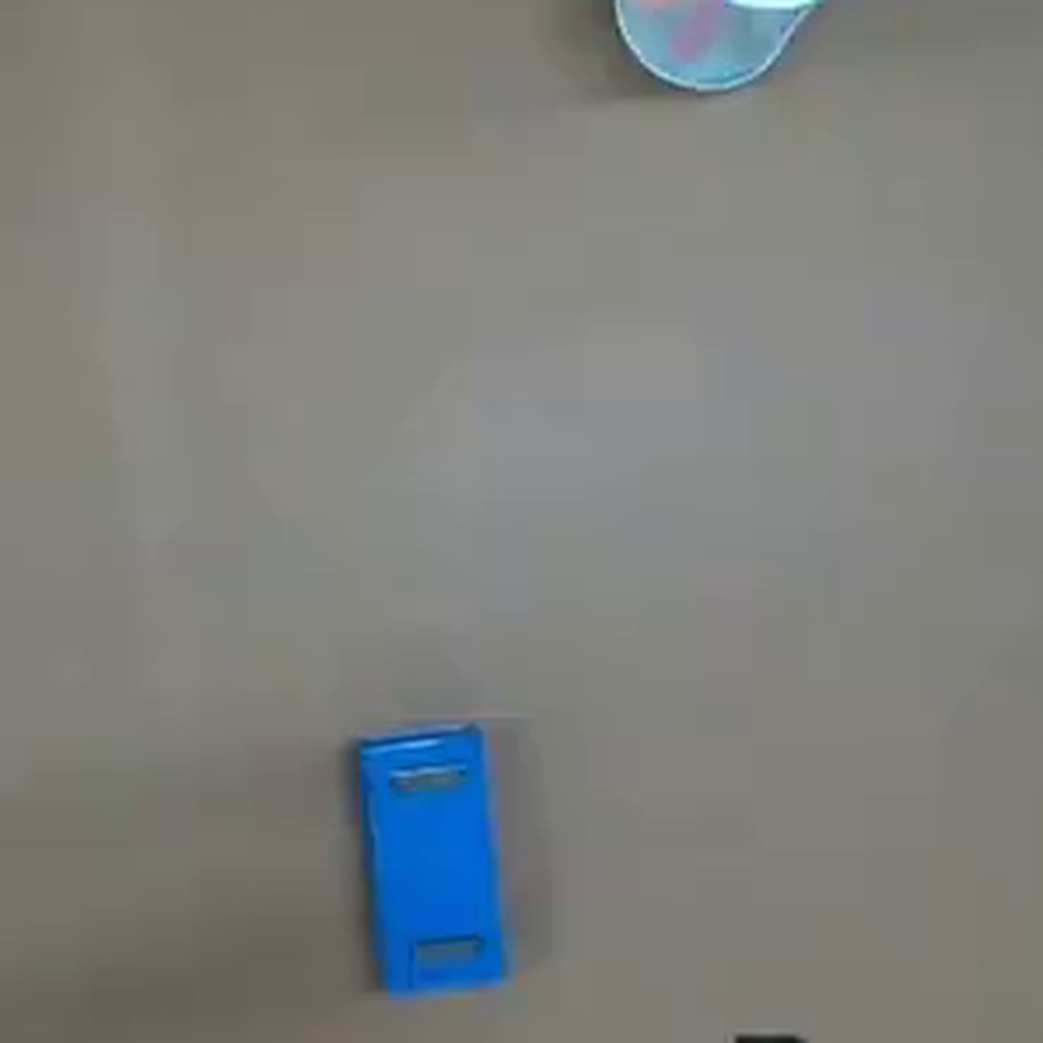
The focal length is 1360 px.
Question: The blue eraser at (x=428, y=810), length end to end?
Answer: At full length, the blue eraser at (x=428, y=810) measures close to 11.2 centimetres.

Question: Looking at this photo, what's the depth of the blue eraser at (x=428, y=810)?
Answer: From the lens, the blue eraser at (x=428, y=810) is about 57.0 centimetres away.

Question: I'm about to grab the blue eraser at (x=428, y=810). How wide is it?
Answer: To fit around the blue eraser at (x=428, y=810), the fingers should spread 5.3 centimetres.

